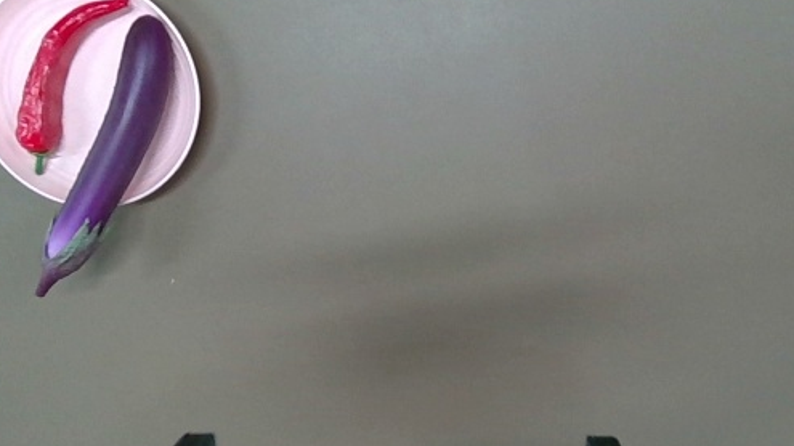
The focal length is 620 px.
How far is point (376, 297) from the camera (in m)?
0.582
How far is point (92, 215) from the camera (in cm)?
51.2
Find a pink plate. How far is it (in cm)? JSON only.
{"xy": [15, 23], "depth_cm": 53.0}
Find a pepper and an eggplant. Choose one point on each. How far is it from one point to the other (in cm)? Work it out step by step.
Pepper: at (40, 125), depth ≈ 53.1 cm
Eggplant: at (133, 117), depth ≈ 50.9 cm
Gap across the image ≈ 9.2 cm
Depth gap = 53.1 − 50.9 = 2.2 cm
Distance = √(gap across the image² + depth gap²) = √(9.2² + 2.2²) = 9.5 cm
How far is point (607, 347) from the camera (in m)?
0.588
